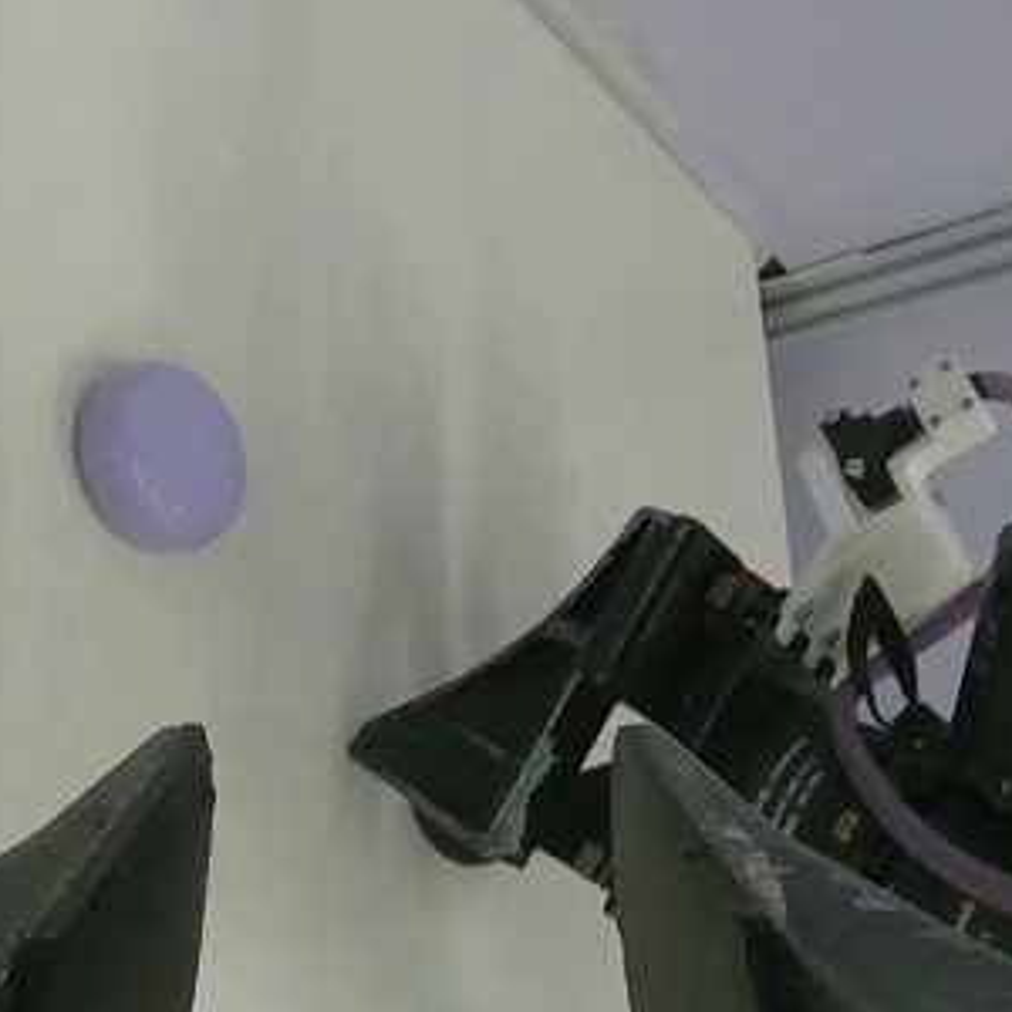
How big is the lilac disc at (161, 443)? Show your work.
Physical size ≈ 4.6 cm
Edge pixels: (161, 366), (161, 548)
Size in the image = 548 − 366 = 182 px
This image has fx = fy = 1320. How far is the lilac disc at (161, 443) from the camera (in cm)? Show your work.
Distance from the camera = focal length × physical size / size in the image = 1320 × 4.6 / 182 = 33.4 cm
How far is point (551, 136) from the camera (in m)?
0.60
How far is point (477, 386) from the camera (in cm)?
50.6
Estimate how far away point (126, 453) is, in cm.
32.0
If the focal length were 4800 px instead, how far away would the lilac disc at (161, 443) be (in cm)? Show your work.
Distance from the camera = focal length × physical size / size in the image = 4800 × 4.6 / 182 = 121.3 cm
